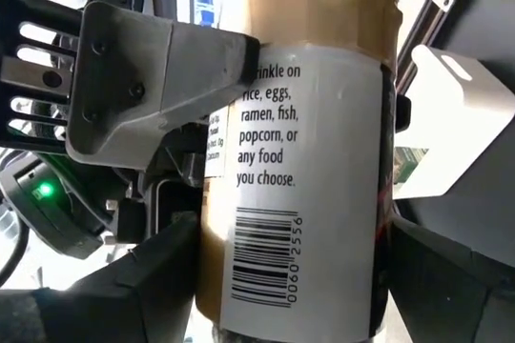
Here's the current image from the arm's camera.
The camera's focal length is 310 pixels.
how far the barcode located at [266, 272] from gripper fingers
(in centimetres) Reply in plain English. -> Around 3.5 cm, I'd say.
